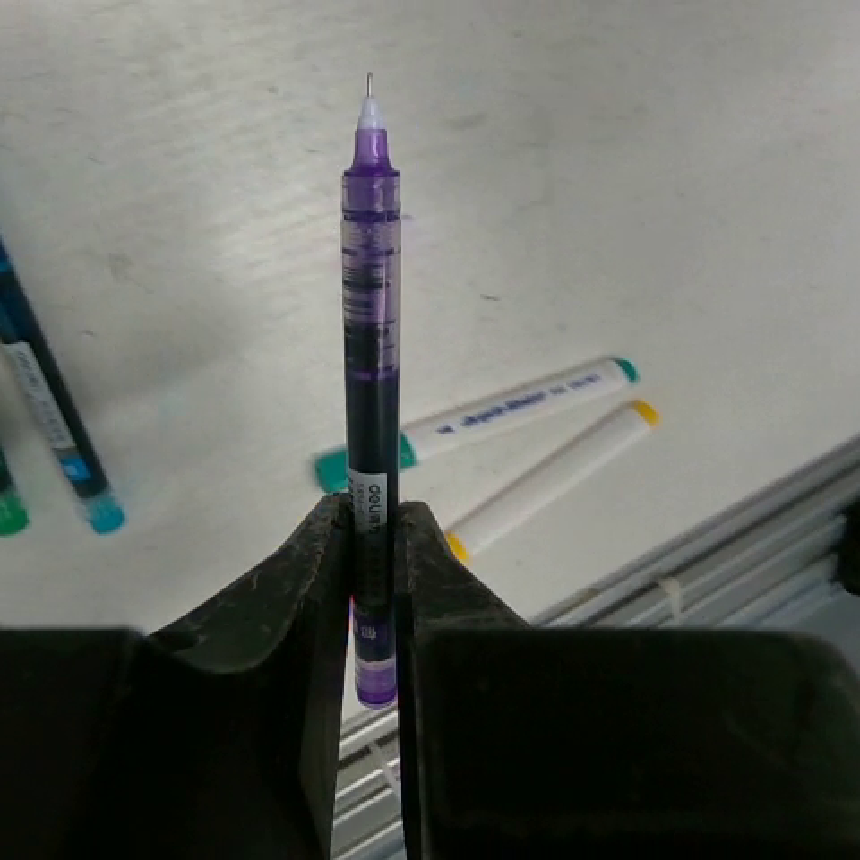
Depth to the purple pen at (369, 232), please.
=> 0.103 m
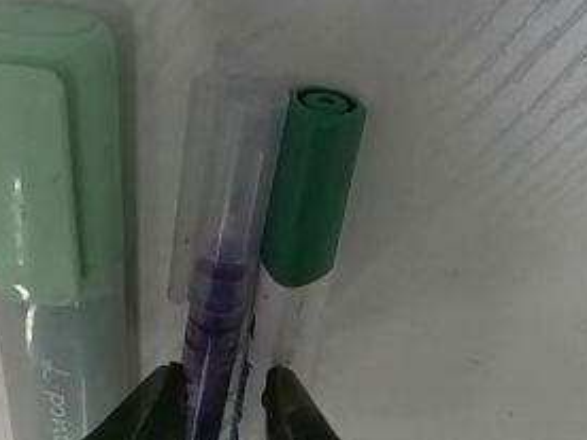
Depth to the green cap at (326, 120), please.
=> 0.123 m
